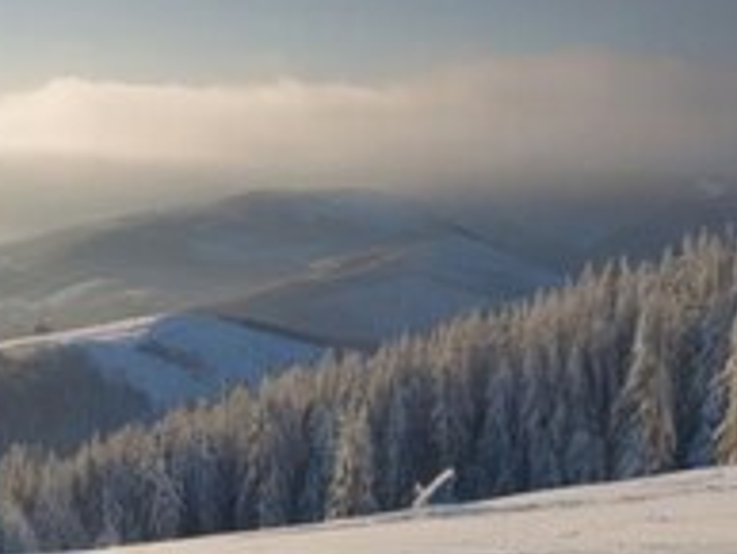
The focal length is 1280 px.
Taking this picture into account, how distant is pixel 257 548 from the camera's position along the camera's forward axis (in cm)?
2534

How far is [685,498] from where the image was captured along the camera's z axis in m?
27.9

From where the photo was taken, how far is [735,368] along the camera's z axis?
65.9 m

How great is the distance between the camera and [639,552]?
64.5 feet
